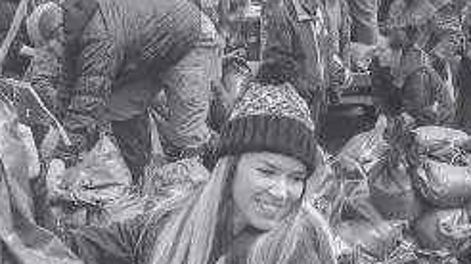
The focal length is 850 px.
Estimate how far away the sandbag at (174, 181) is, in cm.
463.7
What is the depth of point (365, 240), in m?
4.551
